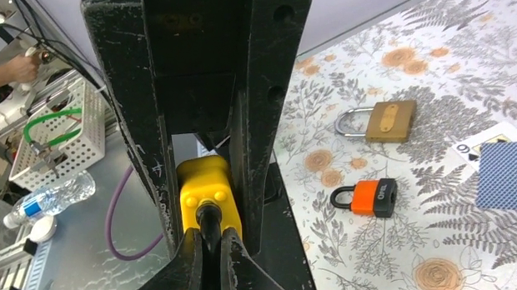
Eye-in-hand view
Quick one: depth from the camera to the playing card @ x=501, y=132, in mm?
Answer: 397
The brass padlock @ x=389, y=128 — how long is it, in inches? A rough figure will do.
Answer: 4
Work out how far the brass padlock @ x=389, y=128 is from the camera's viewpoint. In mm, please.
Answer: 455
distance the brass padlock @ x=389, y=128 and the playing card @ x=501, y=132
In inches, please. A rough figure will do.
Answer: 5
